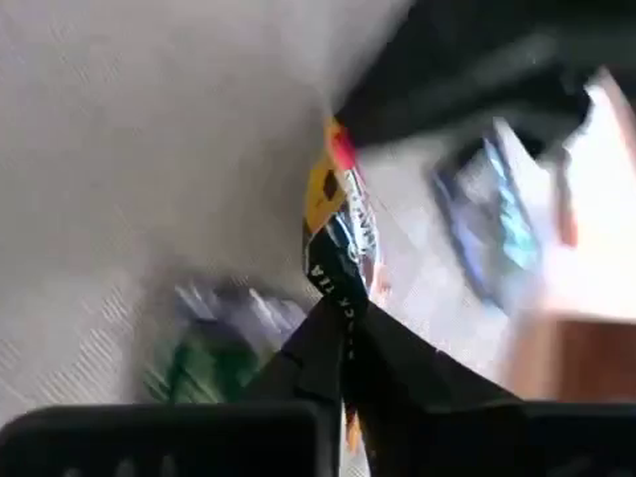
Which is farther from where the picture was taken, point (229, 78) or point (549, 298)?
point (549, 298)

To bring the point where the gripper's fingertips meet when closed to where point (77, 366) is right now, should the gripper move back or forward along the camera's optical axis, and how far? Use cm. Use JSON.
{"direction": "back", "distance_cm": 2.3}

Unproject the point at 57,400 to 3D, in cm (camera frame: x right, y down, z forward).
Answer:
(-5.2, 3.2, 8.3)

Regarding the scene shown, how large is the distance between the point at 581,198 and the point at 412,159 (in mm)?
204

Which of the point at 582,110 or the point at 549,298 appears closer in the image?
the point at 582,110

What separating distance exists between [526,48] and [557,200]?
19.9 centimetres

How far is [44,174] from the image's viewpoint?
84 millimetres

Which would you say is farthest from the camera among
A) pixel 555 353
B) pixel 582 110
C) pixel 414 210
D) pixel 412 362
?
pixel 555 353

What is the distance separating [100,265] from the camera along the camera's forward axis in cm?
9.0

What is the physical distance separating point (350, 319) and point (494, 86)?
9.3 centimetres

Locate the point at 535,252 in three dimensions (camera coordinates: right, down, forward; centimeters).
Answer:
(12.6, 0.8, 24.9)

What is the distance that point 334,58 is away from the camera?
14.3 centimetres

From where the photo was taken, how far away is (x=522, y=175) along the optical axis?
0.241 metres

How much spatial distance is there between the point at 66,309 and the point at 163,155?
0.132ft

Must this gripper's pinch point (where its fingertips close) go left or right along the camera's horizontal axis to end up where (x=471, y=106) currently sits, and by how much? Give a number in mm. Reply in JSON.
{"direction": "right", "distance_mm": 40}

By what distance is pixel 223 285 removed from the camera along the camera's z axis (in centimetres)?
11.0

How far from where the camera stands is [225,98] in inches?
4.47

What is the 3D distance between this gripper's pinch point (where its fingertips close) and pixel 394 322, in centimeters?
2.3

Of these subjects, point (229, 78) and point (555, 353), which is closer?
point (229, 78)

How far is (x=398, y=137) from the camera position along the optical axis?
0.455 ft

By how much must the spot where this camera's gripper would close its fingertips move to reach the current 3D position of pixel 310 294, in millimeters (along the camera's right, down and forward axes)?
(-11, -2, 21)

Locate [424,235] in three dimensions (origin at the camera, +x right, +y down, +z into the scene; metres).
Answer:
(0.043, -0.001, 0.173)

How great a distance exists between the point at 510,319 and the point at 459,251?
0.200ft

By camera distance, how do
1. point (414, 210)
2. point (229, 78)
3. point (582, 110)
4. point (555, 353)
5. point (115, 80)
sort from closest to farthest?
point (115, 80) < point (229, 78) < point (582, 110) < point (414, 210) < point (555, 353)

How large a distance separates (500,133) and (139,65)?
184 mm

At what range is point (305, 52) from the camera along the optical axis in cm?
13.4

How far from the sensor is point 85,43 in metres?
0.090
